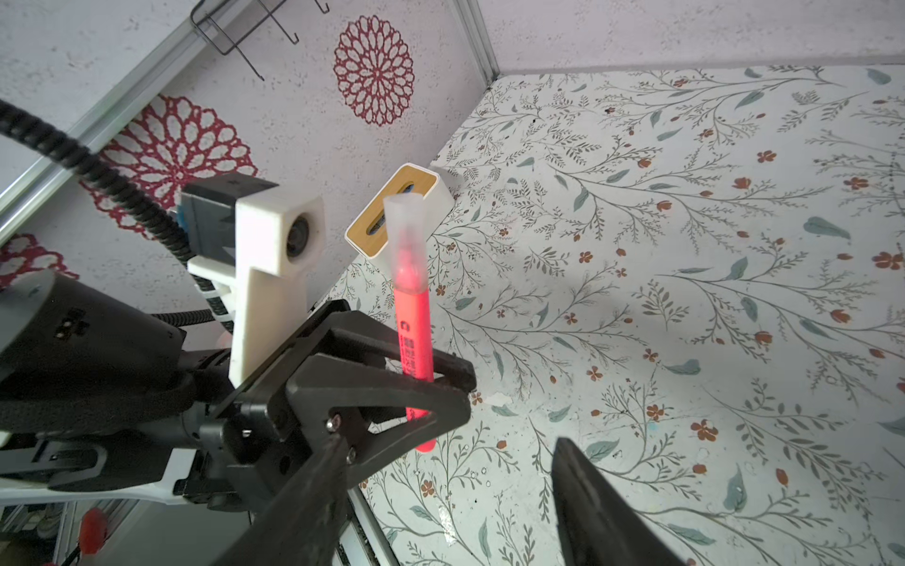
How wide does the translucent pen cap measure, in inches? Approx. 0.6 inches.
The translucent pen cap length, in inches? Approx. 1.4 inches.
